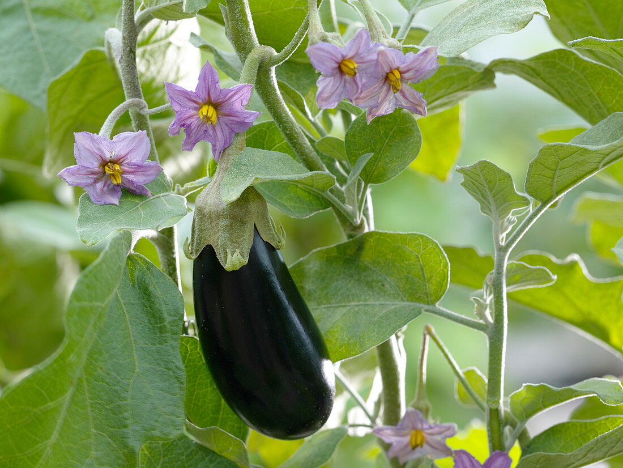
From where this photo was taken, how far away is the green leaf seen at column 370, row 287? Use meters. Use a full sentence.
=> Along the camera's viewing axis, the green leaf seen at column 370, row 287 is 0.735 meters out.
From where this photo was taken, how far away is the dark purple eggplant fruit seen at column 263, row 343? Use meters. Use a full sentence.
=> Along the camera's viewing axis, the dark purple eggplant fruit seen at column 263, row 343 is 0.647 meters out.
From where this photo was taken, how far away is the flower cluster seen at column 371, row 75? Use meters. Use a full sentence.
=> Along the camera's viewing axis, the flower cluster seen at column 371, row 75 is 0.626 meters out.
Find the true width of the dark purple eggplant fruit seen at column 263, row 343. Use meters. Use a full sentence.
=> The width across the dark purple eggplant fruit seen at column 263, row 343 works out to 0.070 meters.
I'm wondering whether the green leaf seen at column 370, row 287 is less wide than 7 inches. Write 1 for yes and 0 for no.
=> 1
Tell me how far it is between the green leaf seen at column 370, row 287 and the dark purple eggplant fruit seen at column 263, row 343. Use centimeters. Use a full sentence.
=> The estimated distance from the dark purple eggplant fruit seen at column 263, row 343 to the green leaf seen at column 370, row 287 is 11.6 centimeters.
